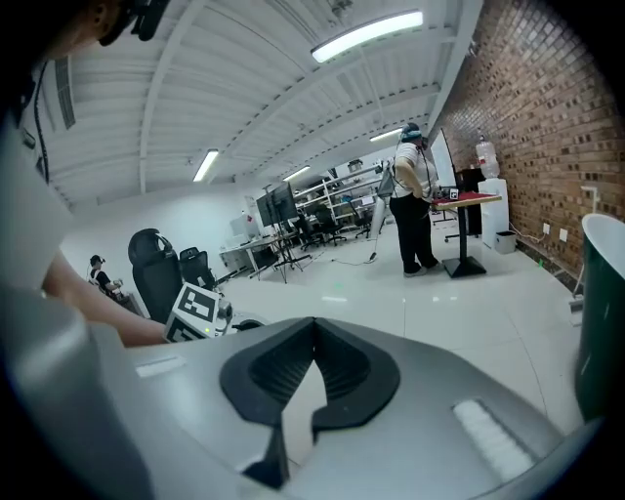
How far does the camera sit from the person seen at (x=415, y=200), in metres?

1.14 metres

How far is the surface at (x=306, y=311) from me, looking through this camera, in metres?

1.46 metres

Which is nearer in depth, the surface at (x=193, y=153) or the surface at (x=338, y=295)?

the surface at (x=338, y=295)

